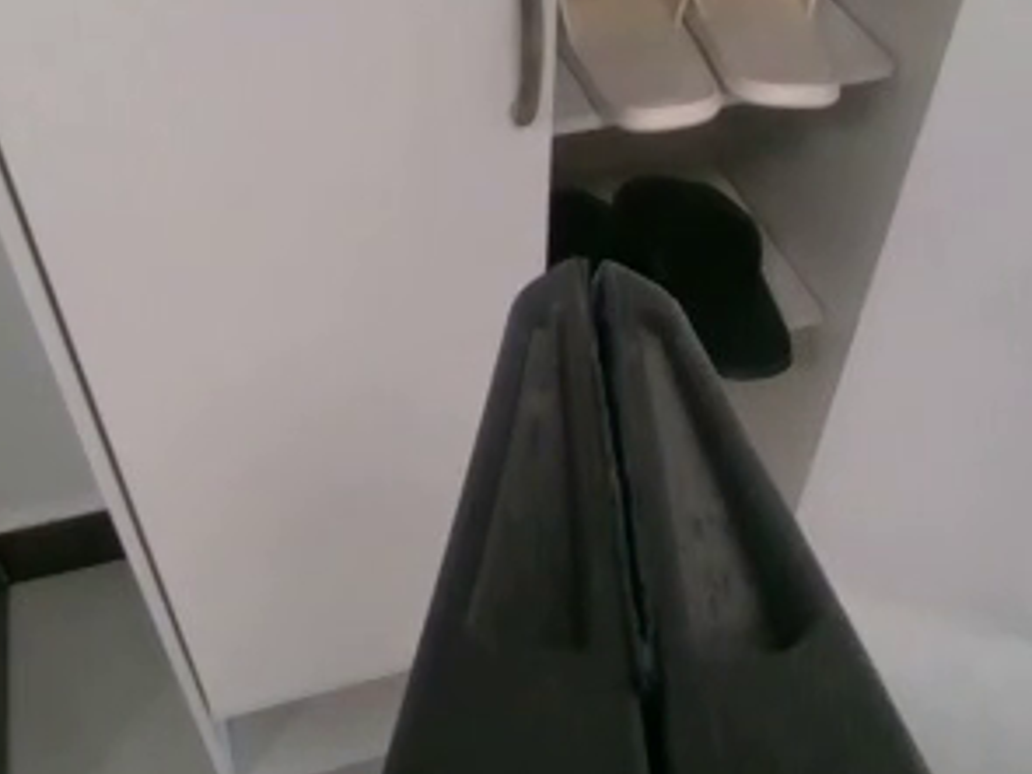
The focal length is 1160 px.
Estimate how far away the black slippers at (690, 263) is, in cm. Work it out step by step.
Real size ≈ 18.3 cm
Edges: (578, 189), (786, 326)
Size in the image = sqrt((786 - 578)^2 + (326 - 189)^2) = 249 px
Distance = focal length * real size / size in the image = 1160 * 18.3 / 249 = 85.3 cm
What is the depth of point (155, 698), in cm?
95.8
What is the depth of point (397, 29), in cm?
46.2
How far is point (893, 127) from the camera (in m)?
0.636
